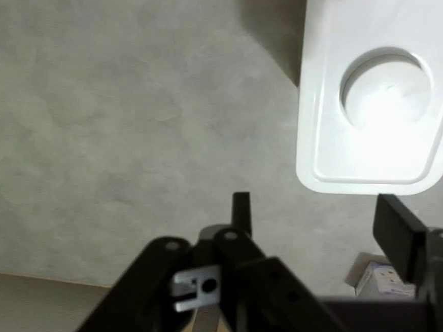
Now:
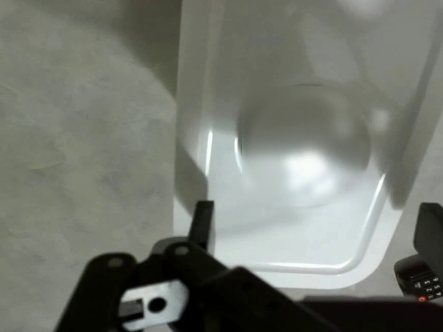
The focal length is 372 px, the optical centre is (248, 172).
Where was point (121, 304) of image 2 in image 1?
on the gripper
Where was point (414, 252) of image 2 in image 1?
out of view
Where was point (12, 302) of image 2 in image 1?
[146, 223]
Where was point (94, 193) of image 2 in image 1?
[203, 138]
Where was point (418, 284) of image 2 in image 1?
out of view
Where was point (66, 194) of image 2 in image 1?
[183, 140]
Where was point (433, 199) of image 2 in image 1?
out of view
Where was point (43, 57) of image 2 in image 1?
[167, 35]
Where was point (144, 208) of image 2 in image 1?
[240, 148]
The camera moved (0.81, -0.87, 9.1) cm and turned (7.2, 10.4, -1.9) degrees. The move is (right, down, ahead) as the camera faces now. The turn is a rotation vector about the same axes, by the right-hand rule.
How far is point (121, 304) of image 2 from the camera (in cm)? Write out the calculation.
Same point in image 1: it moves with the camera, so can't triangulate
Estimated depth: about 9.2 cm
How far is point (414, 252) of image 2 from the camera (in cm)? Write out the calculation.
Same point in image 1: out of view, so can't triangulate
Estimated depth: about 40.5 cm
